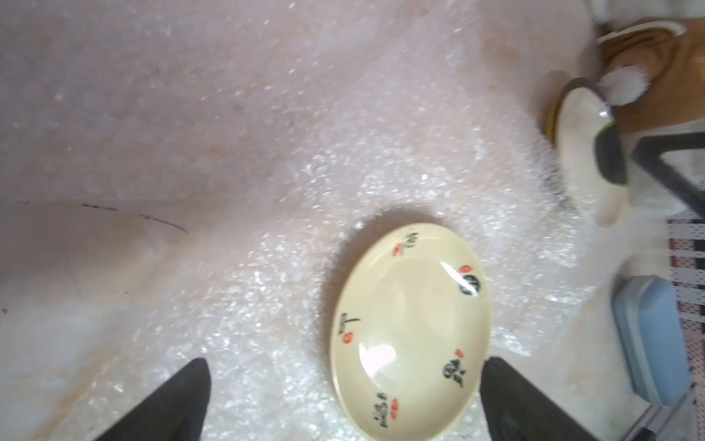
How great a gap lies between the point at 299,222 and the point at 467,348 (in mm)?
183

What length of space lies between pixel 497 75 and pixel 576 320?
28.6 centimetres

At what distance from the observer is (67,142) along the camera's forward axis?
12.8 cm

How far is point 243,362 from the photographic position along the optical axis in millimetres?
166

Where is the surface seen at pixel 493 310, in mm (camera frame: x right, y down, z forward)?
(136, 81, 275)

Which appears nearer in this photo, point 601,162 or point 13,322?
point 13,322

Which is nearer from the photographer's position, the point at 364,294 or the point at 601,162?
the point at 364,294

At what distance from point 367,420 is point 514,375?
0.149m

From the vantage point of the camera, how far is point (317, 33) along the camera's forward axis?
189 mm

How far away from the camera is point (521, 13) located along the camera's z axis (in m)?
0.300

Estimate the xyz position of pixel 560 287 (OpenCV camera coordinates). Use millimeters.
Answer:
(239, 72, 330)

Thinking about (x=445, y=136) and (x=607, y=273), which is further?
(x=607, y=273)

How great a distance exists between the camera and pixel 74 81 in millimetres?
129

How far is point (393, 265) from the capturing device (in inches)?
8.58

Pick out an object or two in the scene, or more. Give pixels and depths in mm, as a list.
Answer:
- cream plate [411, 336]: 226 mm

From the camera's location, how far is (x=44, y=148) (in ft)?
0.408

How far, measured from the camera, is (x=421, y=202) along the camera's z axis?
0.232 metres

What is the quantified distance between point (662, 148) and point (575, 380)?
276mm
